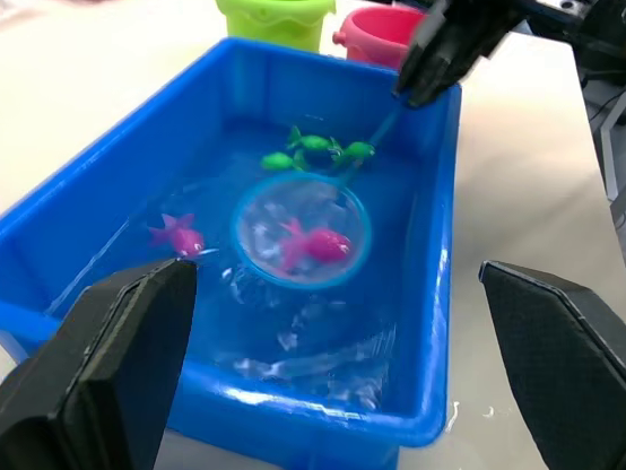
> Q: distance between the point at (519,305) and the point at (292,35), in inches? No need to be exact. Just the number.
15
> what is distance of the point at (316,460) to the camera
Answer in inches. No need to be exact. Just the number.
7
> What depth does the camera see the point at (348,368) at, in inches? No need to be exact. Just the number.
8
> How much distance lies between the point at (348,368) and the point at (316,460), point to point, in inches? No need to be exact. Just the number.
2
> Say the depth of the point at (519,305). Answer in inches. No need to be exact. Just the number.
3
